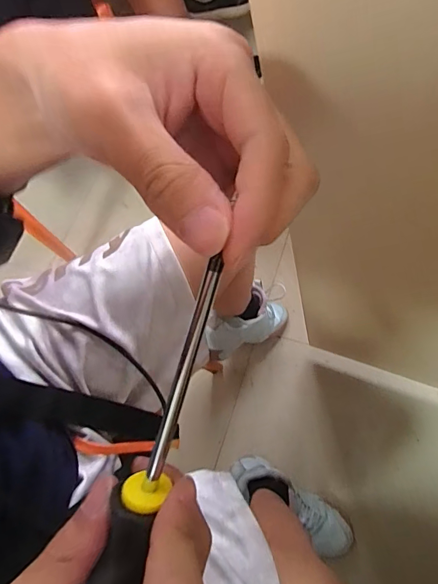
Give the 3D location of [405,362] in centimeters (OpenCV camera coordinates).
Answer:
(40.2, 14.5, 78.3)

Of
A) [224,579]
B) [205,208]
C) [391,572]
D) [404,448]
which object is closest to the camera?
[205,208]

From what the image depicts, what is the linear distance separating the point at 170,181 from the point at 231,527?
1.460 feet

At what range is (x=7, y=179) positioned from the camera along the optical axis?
0.248 metres

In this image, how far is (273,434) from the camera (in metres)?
0.931

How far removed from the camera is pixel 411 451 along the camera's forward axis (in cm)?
82.7

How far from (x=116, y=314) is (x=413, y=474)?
0.732 meters

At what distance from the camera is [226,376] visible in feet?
3.202

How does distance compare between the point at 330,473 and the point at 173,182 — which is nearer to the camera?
the point at 173,182

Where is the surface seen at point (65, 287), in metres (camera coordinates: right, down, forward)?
(-0.155, -0.009, 0.475)

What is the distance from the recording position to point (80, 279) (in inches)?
18.48

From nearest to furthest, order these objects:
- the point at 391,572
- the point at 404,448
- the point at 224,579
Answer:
1. the point at 224,579
2. the point at 391,572
3. the point at 404,448

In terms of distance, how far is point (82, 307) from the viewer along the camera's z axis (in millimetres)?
464

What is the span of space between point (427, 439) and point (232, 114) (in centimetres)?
92.2

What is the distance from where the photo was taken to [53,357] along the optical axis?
0.458 metres

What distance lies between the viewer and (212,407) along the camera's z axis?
95.9cm

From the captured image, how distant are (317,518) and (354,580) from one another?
0.147 m

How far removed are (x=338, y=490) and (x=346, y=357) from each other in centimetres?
28.6

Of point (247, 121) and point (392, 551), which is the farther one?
point (392, 551)

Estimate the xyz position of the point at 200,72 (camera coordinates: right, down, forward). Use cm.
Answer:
(-0.4, -7.1, 12.7)

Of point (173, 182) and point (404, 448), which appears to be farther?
point (404, 448)

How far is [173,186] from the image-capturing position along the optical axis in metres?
0.122

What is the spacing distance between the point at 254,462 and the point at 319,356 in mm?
265
